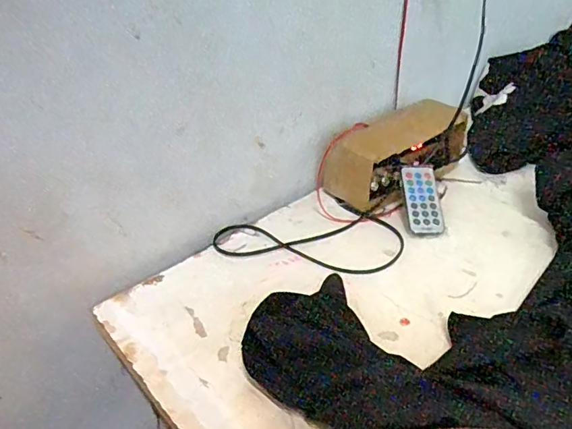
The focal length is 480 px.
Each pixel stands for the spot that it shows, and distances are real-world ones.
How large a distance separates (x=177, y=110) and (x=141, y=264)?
6.36 inches

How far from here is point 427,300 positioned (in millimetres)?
464

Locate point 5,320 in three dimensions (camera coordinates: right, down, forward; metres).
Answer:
(-0.236, 0.089, 0.408)

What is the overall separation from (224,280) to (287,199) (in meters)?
0.142

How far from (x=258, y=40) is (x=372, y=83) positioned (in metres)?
0.187

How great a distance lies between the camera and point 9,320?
1.350 ft

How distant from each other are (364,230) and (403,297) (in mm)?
101

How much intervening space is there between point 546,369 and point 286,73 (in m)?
0.366

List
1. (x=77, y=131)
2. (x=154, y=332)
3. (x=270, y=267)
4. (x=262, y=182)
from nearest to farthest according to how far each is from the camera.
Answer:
(x=77, y=131)
(x=154, y=332)
(x=270, y=267)
(x=262, y=182)

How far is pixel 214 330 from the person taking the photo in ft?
1.436

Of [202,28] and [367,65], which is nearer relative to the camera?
[202,28]

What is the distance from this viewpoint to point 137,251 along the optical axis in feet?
1.583

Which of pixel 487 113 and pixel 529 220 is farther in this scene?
pixel 487 113

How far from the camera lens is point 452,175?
634 millimetres

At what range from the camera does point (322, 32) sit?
1.716ft

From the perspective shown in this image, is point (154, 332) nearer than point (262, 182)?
Yes

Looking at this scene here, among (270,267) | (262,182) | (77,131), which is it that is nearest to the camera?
(77,131)

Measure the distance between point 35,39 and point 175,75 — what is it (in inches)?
6.10

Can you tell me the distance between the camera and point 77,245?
424 millimetres

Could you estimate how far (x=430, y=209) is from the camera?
0.543 meters

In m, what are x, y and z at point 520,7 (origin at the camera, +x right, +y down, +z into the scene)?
(0.419, -0.370, 0.865)

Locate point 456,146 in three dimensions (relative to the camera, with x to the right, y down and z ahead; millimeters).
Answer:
(221, -89, 626)

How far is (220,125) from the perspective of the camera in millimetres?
490
